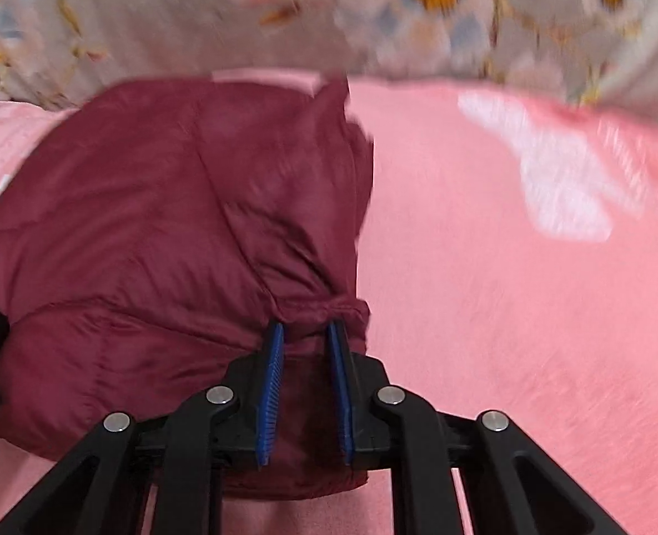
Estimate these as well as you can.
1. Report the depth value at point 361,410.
77 millimeters
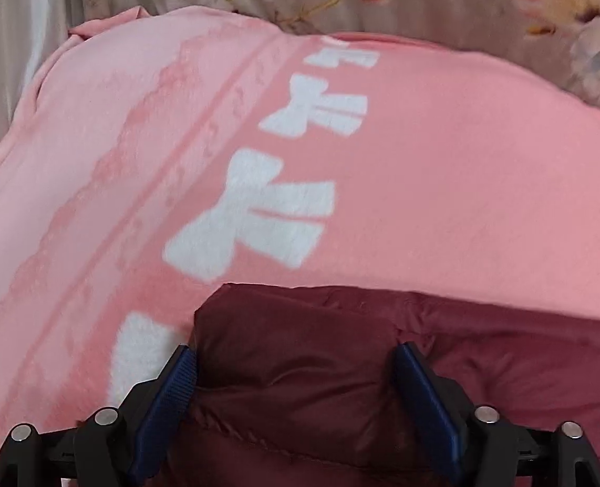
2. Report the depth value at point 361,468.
95 millimeters
